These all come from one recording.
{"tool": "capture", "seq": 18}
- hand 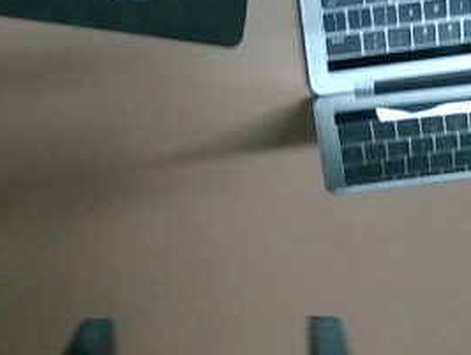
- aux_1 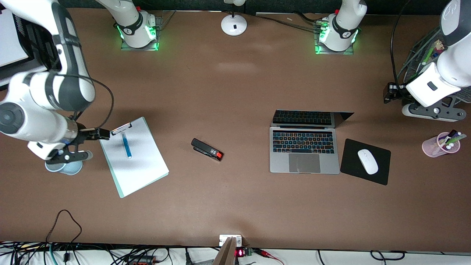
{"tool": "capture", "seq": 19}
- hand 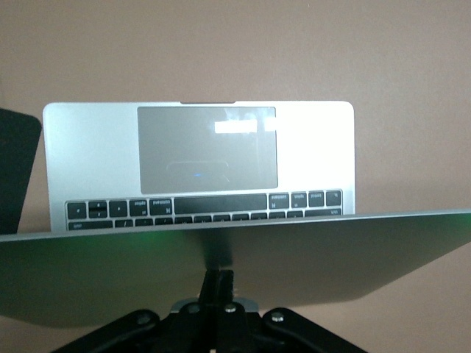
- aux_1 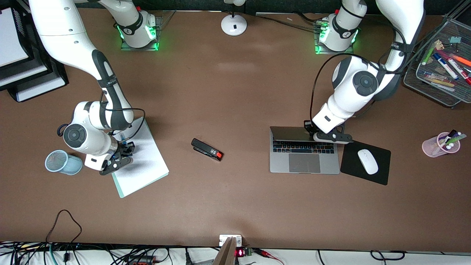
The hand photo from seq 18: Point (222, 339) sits sixty-one centimetres from the camera.
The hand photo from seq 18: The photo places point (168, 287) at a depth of sixty centimetres.
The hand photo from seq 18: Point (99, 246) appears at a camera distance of fifty-nine centimetres.
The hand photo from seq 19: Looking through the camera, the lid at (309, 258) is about nineteen centimetres away.
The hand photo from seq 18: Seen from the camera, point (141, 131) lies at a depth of fifty-five centimetres.
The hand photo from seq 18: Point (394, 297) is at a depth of fifty-nine centimetres.
